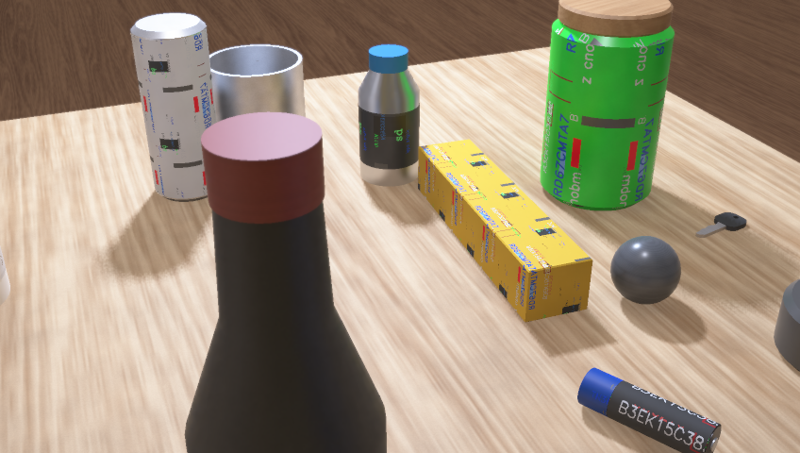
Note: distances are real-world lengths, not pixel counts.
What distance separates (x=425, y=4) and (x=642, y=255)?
12.332 feet

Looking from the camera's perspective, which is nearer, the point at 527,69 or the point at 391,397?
the point at 391,397

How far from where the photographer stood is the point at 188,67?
25.06 inches

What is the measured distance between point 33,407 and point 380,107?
0.327 meters

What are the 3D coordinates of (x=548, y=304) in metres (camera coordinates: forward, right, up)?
(0.547, 0.091, -0.048)

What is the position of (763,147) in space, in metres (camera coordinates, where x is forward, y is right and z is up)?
(0.772, 0.314, 0.068)

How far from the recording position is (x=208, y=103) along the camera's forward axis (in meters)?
0.662

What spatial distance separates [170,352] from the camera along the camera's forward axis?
523mm

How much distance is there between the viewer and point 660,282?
1.772 ft

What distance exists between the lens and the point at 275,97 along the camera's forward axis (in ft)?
2.265

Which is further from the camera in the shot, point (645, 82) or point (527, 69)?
point (527, 69)

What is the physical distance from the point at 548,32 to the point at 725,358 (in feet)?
11.145

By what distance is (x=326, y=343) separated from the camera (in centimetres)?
24.3

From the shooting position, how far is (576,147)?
0.649 meters

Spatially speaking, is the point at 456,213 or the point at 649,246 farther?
the point at 456,213

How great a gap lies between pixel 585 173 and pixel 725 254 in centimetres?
11.2

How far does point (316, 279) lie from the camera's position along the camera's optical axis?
23.4cm
